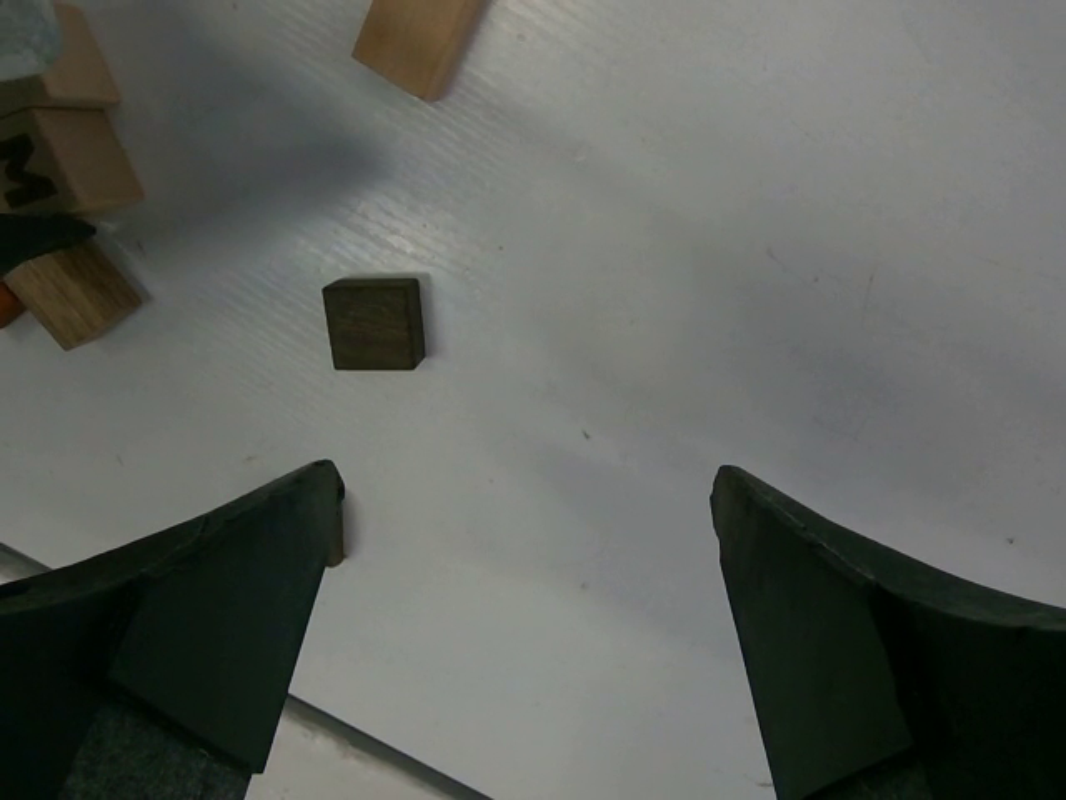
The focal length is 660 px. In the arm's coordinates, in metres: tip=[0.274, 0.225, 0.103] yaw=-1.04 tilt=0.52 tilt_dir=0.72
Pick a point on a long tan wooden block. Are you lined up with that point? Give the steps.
Long tan wooden block: pixel (64, 162)
Spot straight below the gripper: (563, 356)
Gap right in the image ~ -0.154 m
Gap up in the image ~ 0.068 m
Image right, in the arm's axes = (cos(yaw), sin(yaw)) = (cos(-1.04), sin(-1.04)) = (0.506, -0.862)
Image up, in the arm's axes = (-sin(yaw), cos(yaw)) = (0.862, 0.506)
Move = gap right * image right + gap up * image up = -0.154 * (0.506, -0.862) + 0.068 * (0.862, 0.506) = (-0.019, 0.167) m
New position = tip + move = (0.274, 0.225) + (-0.019, 0.167) = (0.255, 0.392) m
Length of the move = sqrt((-0.019)**2 + 0.167**2) = 0.168 m
Lined up (within 0.02 m)? 0.168 >= 0.02, so no
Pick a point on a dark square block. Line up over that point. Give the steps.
Dark square block: pixel (372, 312)
Spot straight below the gripper: (563, 356)
Gap right in the image ~ -0.064 m
Gap up in the image ~ 0.019 m
Image right, in the arm's axes = (cos(yaw), sin(yaw)) = (cos(-1.04), sin(-1.04)) = (0.506, -0.862)
Image up, in the arm's axes = (-sin(yaw), cos(yaw)) = (0.862, 0.506)
Move = gap right * image right + gap up * image up = -0.064 * (0.506, -0.862) + 0.019 * (0.862, 0.506) = (-0.016, 0.065) m
New position = tip + move = (0.274, 0.225) + (-0.016, 0.065) = (0.258, 0.290) m
Length of the move = sqrt((-0.016)**2 + 0.065**2) = 0.067 m
Lined up already (within 0.02 m)? 0.067 >= 0.02, so no
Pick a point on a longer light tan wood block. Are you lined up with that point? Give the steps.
Longer light tan wood block: pixel (75, 292)
Spot straight below the gripper: (563, 356)
Gap right in the image ~ -0.172 m
Gap up in the image ~ 0.025 m
Image right, in the arm's axes = (cos(yaw), sin(yaw)) = (cos(-1.04), sin(-1.04)) = (0.506, -0.862)
Image up, in the arm's axes = (-sin(yaw), cos(yaw)) = (0.862, 0.506)
Move = gap right * image right + gap up * image up = -0.172 * (0.506, -0.862) + 0.025 * (0.862, 0.506) = (-0.065, 0.161) m
New position = tip + move = (0.274, 0.225) + (-0.065, 0.161) = (0.209, 0.386) m
Length of the move = sqrt((-0.065)**2 + 0.161**2) = 0.174 m
Lined up (within 0.02 m)? 0.174 >= 0.02, so no
